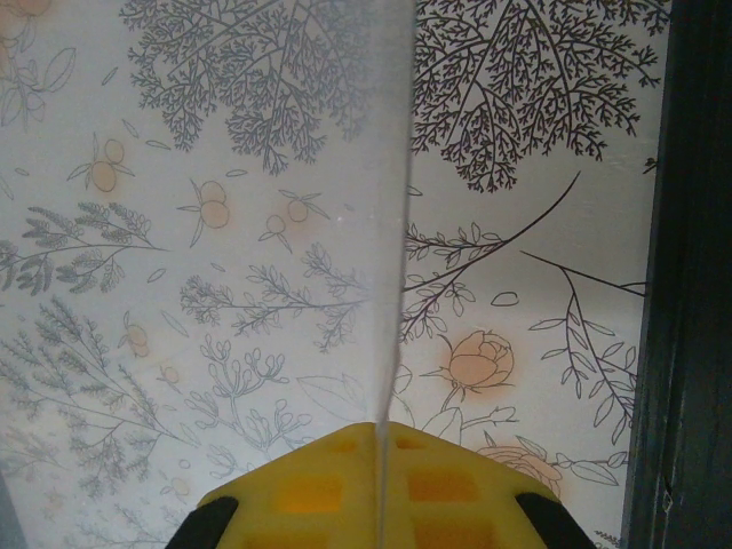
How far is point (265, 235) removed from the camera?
13.7 centimetres

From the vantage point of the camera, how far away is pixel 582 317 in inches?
4.33

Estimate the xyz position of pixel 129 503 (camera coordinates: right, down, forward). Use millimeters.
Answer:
(-112, 107, 206)

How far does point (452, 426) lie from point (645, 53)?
0.343 feet

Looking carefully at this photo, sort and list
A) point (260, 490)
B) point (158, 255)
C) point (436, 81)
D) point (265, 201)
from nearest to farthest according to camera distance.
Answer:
point (260, 490) → point (436, 81) → point (265, 201) → point (158, 255)

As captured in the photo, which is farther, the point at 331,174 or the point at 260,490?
the point at 331,174

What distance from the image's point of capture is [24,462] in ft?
0.754

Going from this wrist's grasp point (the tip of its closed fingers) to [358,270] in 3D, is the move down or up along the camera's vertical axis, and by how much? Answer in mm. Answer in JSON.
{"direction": "up", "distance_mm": 37}

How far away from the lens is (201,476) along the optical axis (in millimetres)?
181

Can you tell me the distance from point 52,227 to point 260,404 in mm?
107

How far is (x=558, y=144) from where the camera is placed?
0.101 m

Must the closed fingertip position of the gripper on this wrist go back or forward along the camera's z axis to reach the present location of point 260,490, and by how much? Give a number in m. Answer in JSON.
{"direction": "back", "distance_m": 0.028}

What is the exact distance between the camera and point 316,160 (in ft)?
0.406

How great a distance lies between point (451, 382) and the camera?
0.421 feet

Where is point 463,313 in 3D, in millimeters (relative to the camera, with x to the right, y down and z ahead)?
(26, 11, 121)

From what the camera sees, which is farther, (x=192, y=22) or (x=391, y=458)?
(x=192, y=22)

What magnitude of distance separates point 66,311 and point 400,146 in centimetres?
15.7

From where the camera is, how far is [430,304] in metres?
0.124

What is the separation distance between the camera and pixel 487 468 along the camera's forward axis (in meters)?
0.070

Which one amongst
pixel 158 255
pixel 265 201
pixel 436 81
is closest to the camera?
pixel 436 81

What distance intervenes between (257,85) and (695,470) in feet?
0.496

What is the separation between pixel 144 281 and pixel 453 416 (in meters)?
0.117

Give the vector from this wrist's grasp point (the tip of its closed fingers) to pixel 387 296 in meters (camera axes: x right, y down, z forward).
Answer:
(0.004, -0.029, 0.035)

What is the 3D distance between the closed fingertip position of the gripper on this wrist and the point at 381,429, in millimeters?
9

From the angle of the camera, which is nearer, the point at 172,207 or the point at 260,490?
the point at 260,490

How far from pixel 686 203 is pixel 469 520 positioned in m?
0.081

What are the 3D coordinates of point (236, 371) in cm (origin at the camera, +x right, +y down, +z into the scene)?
(-4.7, 3.4, 15.7)
